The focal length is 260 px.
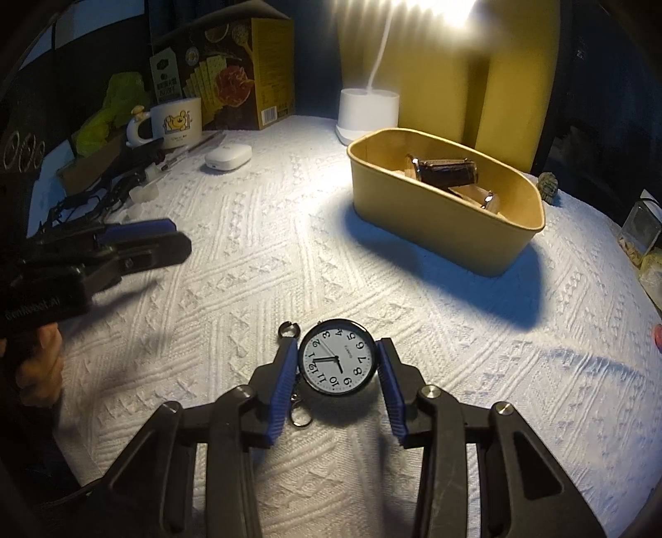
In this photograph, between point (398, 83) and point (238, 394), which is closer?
point (238, 394)

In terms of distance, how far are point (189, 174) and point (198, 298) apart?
0.716ft

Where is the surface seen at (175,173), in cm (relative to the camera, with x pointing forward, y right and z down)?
(28.6, -22.5, -14.6)

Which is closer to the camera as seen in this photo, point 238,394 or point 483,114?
point 238,394

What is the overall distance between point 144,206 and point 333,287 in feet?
0.85

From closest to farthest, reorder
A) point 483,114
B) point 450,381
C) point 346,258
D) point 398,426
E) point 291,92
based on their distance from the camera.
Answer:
point 398,426
point 450,381
point 346,258
point 483,114
point 291,92

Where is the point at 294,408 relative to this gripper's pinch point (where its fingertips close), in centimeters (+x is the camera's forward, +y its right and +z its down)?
(-1.2, -2.2, 3.1)

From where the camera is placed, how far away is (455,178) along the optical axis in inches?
7.45

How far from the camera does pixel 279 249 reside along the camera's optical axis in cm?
18.9

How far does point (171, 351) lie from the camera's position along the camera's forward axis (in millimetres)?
133

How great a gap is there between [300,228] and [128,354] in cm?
16.9

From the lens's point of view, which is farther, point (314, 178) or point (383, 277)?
point (314, 178)

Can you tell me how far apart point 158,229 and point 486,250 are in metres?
0.23

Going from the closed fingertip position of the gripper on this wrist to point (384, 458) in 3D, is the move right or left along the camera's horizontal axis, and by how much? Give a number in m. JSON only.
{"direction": "right", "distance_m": 0.023}

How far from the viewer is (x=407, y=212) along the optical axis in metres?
0.17

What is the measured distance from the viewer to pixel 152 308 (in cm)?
15.2

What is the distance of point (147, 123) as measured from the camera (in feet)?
0.96

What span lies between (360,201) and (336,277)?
0.233 ft

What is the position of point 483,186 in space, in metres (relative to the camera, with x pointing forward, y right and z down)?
(0.215, 0.152, -0.092)

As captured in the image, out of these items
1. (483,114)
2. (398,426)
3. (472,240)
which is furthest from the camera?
(483,114)

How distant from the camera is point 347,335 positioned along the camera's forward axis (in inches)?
4.86

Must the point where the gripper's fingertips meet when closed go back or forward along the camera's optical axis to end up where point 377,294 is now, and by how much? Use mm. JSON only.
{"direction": "forward", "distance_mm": 34}

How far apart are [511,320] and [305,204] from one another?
0.20 meters

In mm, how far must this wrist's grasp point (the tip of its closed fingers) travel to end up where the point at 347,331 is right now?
12

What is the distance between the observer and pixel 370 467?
97 mm

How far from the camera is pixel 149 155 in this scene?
0.28 metres

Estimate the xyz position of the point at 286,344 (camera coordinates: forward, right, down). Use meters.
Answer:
(0.114, -0.022, 0.031)
